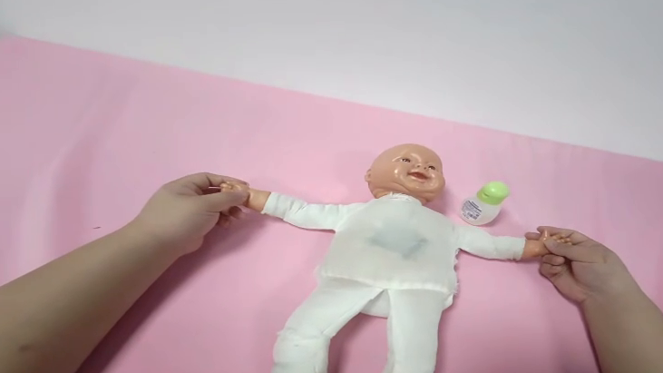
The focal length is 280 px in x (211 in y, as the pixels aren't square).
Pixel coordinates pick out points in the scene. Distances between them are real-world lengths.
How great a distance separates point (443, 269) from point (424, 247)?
0.043 metres

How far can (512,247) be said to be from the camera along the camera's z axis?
34.5cm

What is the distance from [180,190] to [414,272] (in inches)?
11.47

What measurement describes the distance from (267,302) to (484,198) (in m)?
0.342

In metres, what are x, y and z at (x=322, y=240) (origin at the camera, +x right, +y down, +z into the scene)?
(-0.012, 0.097, 0.394)

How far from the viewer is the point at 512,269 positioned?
0.352 meters

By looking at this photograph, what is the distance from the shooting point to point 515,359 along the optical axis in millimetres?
246

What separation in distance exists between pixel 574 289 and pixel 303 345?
0.350m

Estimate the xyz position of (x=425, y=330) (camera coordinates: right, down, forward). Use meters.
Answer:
(0.089, 0.184, 0.237)

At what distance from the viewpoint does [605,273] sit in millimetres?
257

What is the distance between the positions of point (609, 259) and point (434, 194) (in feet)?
0.788

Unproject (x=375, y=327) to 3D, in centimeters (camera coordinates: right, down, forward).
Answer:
(4.5, 20.6, 28.4)

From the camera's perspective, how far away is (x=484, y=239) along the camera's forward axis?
35.8 centimetres

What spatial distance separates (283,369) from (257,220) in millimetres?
250

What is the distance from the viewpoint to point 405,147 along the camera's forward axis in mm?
423

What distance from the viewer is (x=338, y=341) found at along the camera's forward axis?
279mm

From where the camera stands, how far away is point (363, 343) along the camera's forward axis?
0.273 m

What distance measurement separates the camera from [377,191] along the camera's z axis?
41.8 cm
